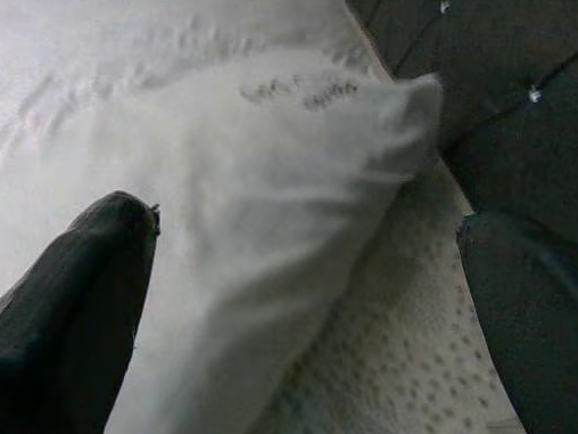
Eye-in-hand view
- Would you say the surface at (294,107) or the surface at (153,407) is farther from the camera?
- The surface at (294,107)
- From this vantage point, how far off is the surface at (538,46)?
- 49.6 centimetres
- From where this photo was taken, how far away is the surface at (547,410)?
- 7.7 centimetres
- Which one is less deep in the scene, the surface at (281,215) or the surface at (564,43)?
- The surface at (281,215)
